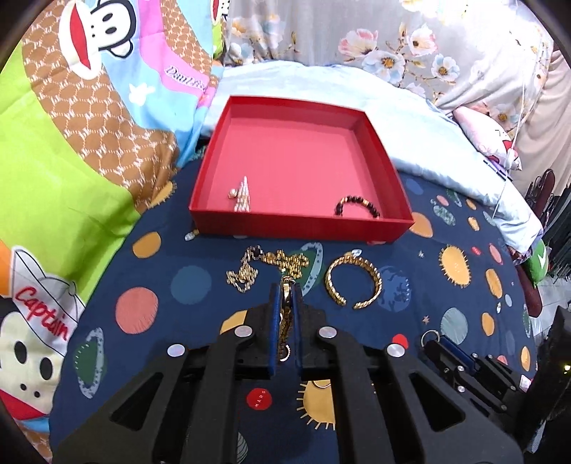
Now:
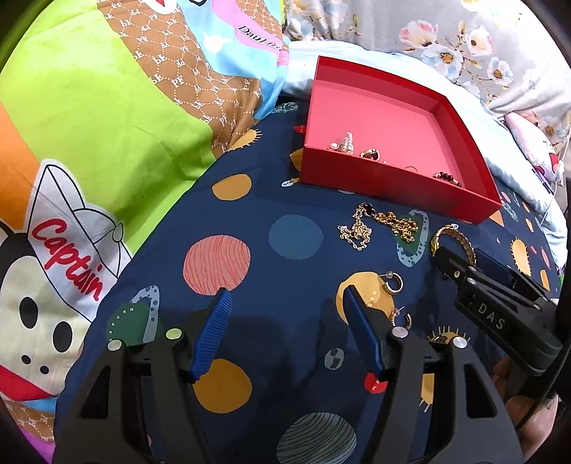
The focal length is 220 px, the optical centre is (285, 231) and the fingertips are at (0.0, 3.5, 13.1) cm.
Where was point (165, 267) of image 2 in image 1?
[104, 313]
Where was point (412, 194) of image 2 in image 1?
[305, 230]
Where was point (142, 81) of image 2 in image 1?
[71, 159]
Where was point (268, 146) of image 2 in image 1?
[178, 200]
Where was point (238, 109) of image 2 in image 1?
[158, 164]
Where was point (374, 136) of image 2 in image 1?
[276, 173]
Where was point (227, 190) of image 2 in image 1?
[143, 248]
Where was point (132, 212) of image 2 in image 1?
[79, 273]
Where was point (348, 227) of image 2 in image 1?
[235, 271]
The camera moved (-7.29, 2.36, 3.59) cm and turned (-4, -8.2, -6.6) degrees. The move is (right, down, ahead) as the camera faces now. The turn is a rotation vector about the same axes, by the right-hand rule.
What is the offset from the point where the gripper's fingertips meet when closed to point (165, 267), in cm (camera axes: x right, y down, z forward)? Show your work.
Same point in image 1: (104, 313)
Lens distortion: too large to triangulate
Depth by eye ≈ 13.9 cm
Right of the camera ≈ -8.6 cm
Down from the camera ≈ 2.5 cm
Offset = (right, down, depth) - fingertips = (-8.6, 2.5, 13.9) - (0.0, 3.5, 13.1) = (-8.6, -1.0, 0.8) cm
Between the fingers? no
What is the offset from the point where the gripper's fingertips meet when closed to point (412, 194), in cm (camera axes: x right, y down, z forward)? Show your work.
Same point in image 1: (305, 230)
Lens distortion: too large to triangulate
Depth by eye ≈ 18.3 cm
Right of the camera ≈ 12.1 cm
Down from the camera ≈ -3.6 cm
Offset = (right, down, depth) - fingertips = (12.1, -3.6, 18.3) - (0.0, 3.5, 13.1) = (12.1, -7.1, 5.2) cm
Between the fingers? no
